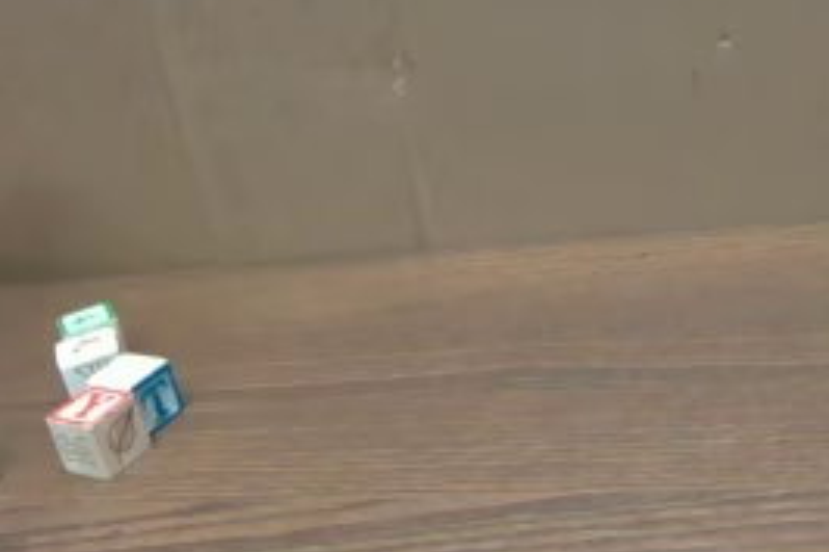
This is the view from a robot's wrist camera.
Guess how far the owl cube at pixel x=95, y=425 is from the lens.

46 cm.

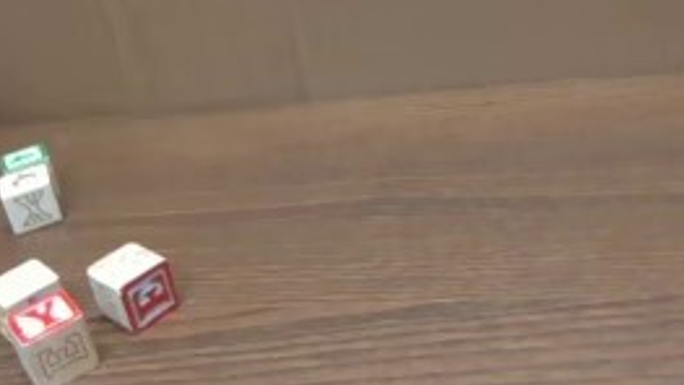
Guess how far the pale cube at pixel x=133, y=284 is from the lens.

41 cm.

